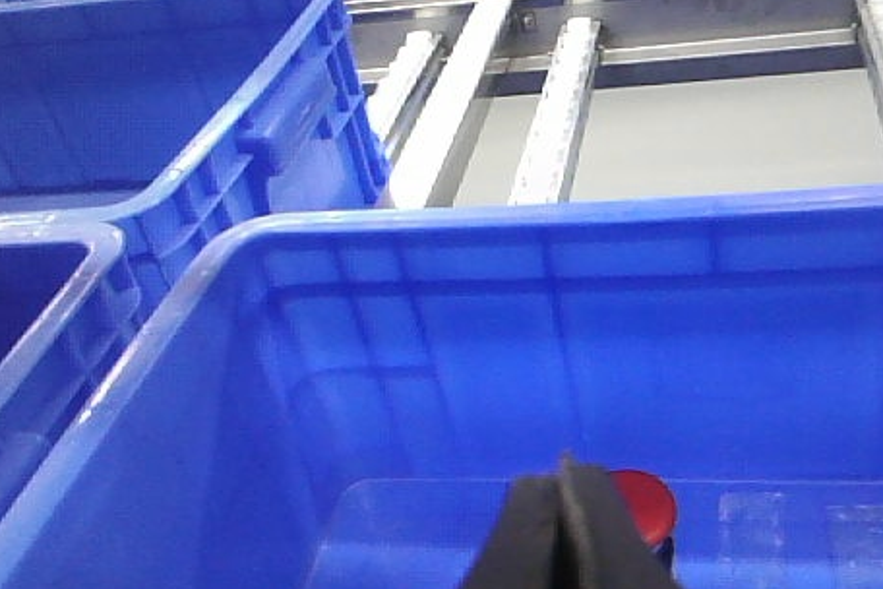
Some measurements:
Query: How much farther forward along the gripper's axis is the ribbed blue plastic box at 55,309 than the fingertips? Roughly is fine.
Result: The ribbed blue plastic box at 55,309: 233 millimetres.
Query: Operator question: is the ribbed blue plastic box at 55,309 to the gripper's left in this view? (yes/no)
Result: yes
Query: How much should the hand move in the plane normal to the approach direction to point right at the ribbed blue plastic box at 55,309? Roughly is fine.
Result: It's 183 millimetres left and 62 millimetres down.
